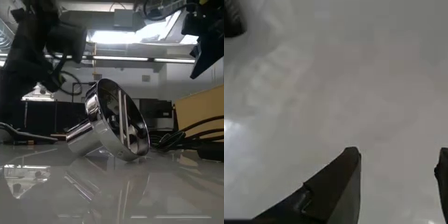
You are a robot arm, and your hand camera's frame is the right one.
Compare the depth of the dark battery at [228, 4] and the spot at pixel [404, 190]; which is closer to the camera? The dark battery at [228, 4].
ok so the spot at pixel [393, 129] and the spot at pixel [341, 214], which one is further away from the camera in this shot The spot at pixel [393, 129].
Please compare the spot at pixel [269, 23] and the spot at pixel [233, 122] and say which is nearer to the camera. The spot at pixel [269, 23].
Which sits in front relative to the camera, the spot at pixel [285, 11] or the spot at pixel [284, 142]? The spot at pixel [285, 11].
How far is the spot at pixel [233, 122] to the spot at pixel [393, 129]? 8.5 cm.
